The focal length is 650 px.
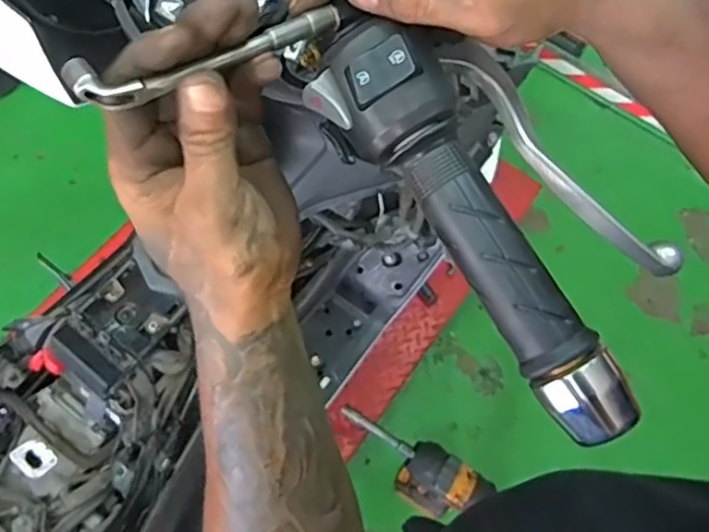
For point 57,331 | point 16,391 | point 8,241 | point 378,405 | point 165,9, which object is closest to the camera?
point 165,9

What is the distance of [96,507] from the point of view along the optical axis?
800 mm

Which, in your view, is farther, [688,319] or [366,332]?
[688,319]

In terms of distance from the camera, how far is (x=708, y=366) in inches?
65.12

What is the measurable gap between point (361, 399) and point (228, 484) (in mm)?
1039

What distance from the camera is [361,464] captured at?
1.458 m

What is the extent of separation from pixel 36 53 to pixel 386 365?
1.024 meters

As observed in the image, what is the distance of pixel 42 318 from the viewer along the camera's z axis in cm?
73.8

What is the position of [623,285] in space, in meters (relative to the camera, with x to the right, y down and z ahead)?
(0.662, 0.044, 1.703)

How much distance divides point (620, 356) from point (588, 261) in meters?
0.252

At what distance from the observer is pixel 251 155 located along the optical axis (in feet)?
1.003

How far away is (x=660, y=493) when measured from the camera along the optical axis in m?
0.408

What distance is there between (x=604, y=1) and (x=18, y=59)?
1.690 feet

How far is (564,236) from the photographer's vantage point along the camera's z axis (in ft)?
5.691

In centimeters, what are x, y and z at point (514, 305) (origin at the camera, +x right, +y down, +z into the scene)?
(6.7, 1.6, 28.7)

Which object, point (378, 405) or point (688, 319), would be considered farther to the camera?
point (688, 319)

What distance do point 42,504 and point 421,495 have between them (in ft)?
2.464

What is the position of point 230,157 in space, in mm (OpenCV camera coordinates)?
(-53, -46, 269)

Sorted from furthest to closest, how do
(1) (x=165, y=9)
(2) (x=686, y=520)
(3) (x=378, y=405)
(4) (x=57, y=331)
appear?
(3) (x=378, y=405), (4) (x=57, y=331), (1) (x=165, y=9), (2) (x=686, y=520)

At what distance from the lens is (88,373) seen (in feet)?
2.327

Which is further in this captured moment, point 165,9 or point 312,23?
point 165,9

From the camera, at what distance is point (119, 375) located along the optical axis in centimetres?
71.3

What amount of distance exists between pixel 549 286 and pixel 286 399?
138 mm
